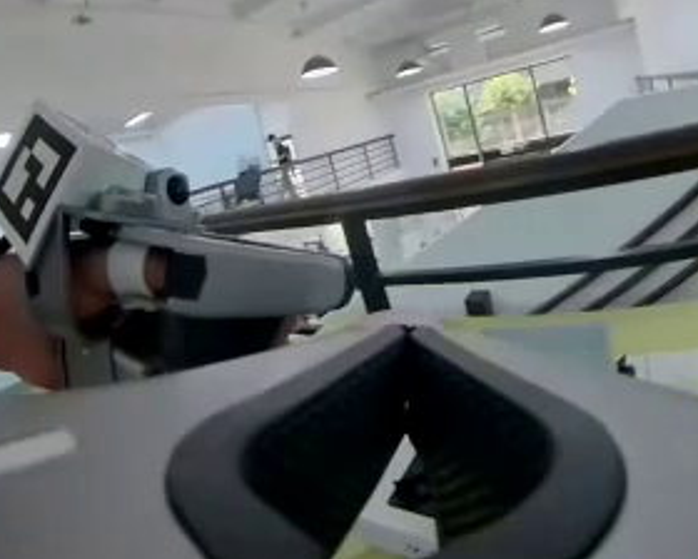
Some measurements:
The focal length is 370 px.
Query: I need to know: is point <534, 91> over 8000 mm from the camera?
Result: no
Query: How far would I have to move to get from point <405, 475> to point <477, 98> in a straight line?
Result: Close to 6457 mm.
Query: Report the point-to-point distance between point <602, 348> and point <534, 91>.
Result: Just about 6217 mm.
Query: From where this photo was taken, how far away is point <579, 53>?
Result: Somewhere near 4484 mm.
